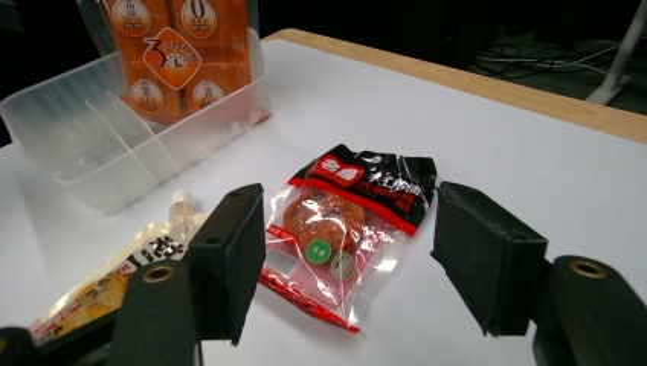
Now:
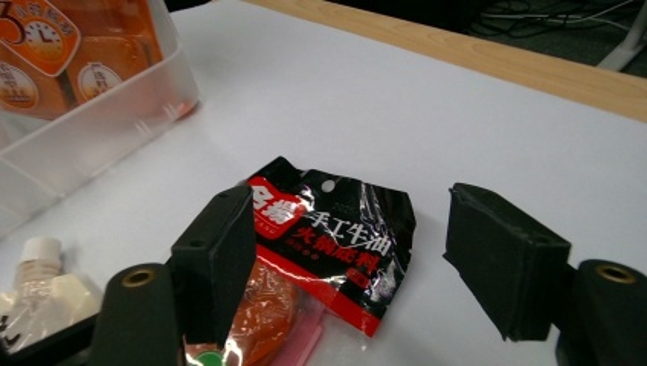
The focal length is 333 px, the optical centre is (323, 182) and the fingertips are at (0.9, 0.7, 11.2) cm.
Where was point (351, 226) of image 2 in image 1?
[395, 180]
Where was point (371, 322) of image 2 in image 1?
[411, 228]
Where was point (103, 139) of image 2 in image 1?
[210, 133]
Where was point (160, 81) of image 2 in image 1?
[250, 95]
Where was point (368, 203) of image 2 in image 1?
[404, 167]
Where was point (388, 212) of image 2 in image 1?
[417, 172]
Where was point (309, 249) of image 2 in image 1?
[370, 192]
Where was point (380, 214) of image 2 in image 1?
[413, 173]
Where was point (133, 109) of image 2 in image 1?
[230, 114]
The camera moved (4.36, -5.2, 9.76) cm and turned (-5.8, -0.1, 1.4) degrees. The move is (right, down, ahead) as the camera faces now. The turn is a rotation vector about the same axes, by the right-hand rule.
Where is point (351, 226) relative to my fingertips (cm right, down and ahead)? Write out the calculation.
Same point in image 1: (395, 180)
Lens distortion: small
Without the rotation = (395, 180) rotated by (5.8, 0.1, -1.4) degrees = (396, 144)
Disparity in y = 144 - 226 = -82 px
Pixels from centre = 144 - 182 = -38 px
Depth = (focal length * move down - pixels from centre * move ahead) / disparity = (333 * (-5.2) - (-38) * 9.76) / (-82) = (-1731.6 - (-370.88)) / (-82) = -1360.72 / (-82) = 16.6 cm
Right of the camera = (x - centre x) * depth / focal length = (351 - 323) * 16.6 / 333 = 1.4 cm
Down from the camera = (y - centre y) * depth / focal length = (226 - 182) * 16.6 / 333 = 2.2 cm
Offset = (right, down, depth) - fingertips = (1.4, 2.2, 16.6) - (0.9, 0.7, 11.2) = (0.5, 1.5, 5.4) cm
Is that point where the fingertips would close? no
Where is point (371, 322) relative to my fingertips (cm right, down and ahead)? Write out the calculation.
Same point in image 1: (411, 228)
Lens distortion: small
Without the rotation = (411, 228) rotated by (5.8, 0.1, -1.4) degrees = (412, 192)
Disparity in y = 192 - 322 = -130 px
Pixels from centre = 192 - 182 = 10 px
Depth = (focal length * move down - pixels from centre * move ahead) / disparity = (333 * (-5.2) - 10 * 9.76) / (-130) = (-1731.6 - 97.6) / (-130) = -1829.2 / (-130) = 14.1 cm
Right of the camera = (x - centre x) * depth / focal length = (371 - 323) * 14.1 / 333 = 2.0 cm
Down from the camera = (y - centre y) * depth / focal length = (322 - 182) * 14.1 / 333 = 5.9 cm
Offset = (right, down, depth) - fingertips = (2.0, 5.9, 14.1) - (0.9, 0.7, 11.2) = (1.1, 5.2, 2.9) cm
Is that point where the fingertips would close? no
